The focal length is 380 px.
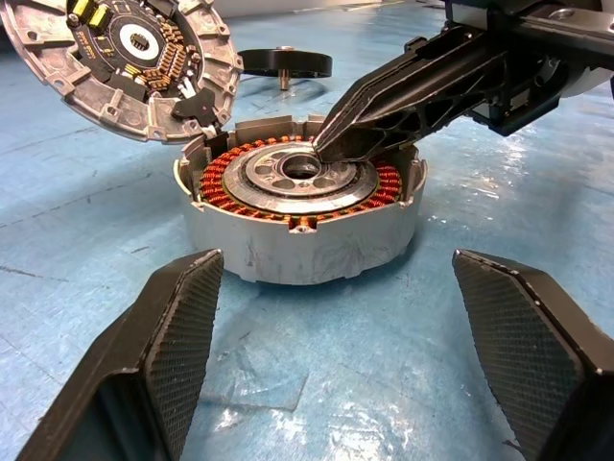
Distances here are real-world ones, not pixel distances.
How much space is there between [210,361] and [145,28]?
0.464 feet

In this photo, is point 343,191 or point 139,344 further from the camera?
point 343,191

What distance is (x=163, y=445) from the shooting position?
0.215 ft

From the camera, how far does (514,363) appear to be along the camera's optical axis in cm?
7.6

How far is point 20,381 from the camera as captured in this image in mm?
103

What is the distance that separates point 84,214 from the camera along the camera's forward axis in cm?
17.0

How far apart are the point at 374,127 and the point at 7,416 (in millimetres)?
139

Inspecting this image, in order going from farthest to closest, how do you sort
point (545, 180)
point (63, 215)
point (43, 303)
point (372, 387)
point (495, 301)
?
1. point (545, 180)
2. point (63, 215)
3. point (43, 303)
4. point (372, 387)
5. point (495, 301)

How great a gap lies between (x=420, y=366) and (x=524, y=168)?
0.533ft

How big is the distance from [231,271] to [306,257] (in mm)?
28

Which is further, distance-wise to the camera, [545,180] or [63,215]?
[545,180]

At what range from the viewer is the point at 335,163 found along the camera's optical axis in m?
0.151

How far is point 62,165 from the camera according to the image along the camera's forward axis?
0.210m

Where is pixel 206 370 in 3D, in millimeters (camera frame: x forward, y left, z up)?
(107, 29, -39)

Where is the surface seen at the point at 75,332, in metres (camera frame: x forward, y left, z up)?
(0.117, 0.073, -0.031)

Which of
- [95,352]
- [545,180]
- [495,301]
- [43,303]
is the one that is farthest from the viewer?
[545,180]

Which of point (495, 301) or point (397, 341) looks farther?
point (397, 341)

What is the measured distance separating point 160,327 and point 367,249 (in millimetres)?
76

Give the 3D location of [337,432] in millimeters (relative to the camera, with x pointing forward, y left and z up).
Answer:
(94, -7, -50)

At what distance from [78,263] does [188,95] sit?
8.3 cm

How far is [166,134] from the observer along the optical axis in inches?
5.90

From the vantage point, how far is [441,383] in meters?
0.106

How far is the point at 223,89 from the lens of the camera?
0.571 ft
